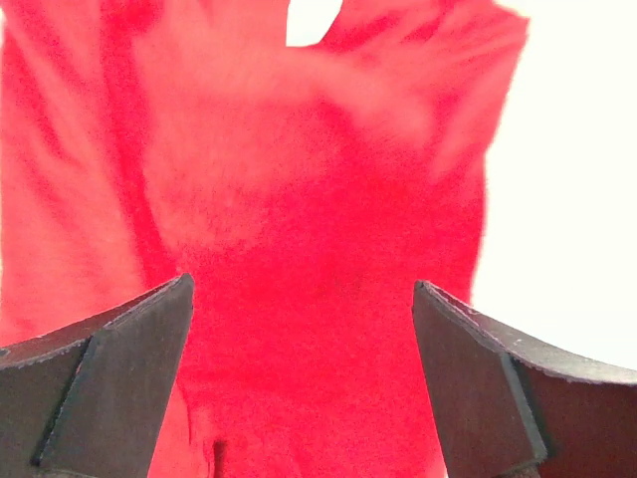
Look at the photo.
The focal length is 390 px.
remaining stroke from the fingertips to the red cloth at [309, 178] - 7.6 centimetres.
